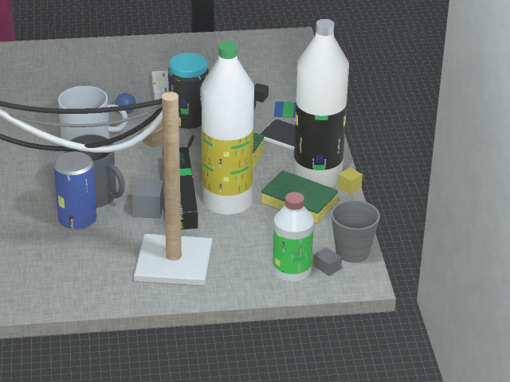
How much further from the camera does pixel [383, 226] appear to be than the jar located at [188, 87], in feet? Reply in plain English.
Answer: Pixel [383, 226] sits 3.7 feet further back.
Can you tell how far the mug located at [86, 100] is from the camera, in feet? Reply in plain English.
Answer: Roughly 8.7 feet.
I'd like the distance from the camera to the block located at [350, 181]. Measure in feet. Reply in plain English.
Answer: It's roughly 8.2 feet from the lens.
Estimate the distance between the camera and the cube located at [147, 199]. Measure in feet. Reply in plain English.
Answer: The camera is 8.0 feet from the cube located at [147, 199].
